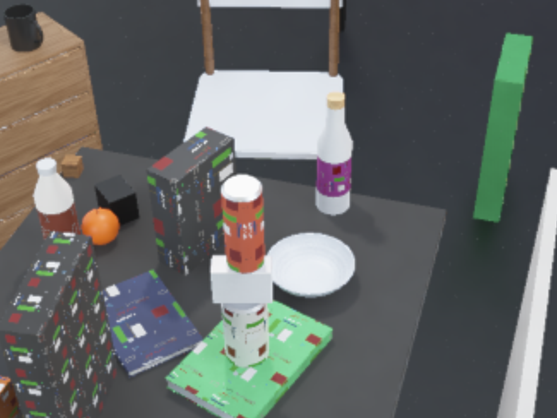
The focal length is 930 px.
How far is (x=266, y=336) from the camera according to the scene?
4.422 ft

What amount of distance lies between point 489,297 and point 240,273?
5.429 feet

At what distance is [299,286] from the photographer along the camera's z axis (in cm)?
152.2

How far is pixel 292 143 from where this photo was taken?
2.586 metres

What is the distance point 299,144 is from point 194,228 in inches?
43.28

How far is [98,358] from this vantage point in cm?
130.3

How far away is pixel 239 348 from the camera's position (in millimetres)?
1337

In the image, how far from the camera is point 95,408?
4.294 feet

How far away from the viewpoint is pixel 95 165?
1795mm

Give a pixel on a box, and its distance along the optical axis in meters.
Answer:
(60,348), 1.154 meters

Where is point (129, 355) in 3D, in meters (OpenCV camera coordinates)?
(-0.227, 0.223, 1.404)

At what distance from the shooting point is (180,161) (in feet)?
4.812

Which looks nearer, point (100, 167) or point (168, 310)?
point (168, 310)

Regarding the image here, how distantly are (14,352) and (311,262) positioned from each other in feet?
1.935

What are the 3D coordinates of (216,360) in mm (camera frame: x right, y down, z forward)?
(-93, 226, 1379)

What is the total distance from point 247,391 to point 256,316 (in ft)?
0.390

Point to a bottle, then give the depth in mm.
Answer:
(335, 160), 1590 mm
